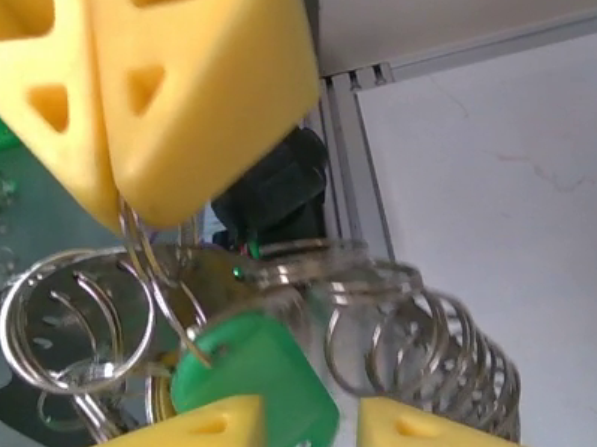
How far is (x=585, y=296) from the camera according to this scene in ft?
1.407

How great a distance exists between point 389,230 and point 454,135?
0.129 m

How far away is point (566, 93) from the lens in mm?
567

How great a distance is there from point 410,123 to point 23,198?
1.460ft

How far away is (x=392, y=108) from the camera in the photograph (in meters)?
0.618

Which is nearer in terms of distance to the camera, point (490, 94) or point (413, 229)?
point (413, 229)

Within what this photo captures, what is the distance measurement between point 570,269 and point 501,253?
52mm

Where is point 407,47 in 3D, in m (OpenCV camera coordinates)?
(0.138, -0.223, 0.736)

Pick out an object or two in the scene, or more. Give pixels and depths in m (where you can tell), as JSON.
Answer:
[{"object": "keyring", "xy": [156, 283]}, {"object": "green tag", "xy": [277, 371], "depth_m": 0.102}]

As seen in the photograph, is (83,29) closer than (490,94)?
Yes

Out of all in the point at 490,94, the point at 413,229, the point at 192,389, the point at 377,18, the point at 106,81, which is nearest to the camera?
the point at 106,81

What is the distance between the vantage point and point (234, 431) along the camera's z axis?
3.06 inches

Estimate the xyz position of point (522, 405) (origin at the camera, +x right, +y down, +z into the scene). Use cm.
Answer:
(15.0, 12.2, 39.2)

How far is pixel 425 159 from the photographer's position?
0.559 meters

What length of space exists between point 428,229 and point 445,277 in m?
0.051

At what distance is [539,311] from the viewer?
43.1 cm

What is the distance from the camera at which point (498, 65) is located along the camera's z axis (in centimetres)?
62.1

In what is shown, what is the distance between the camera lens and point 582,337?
0.411 metres
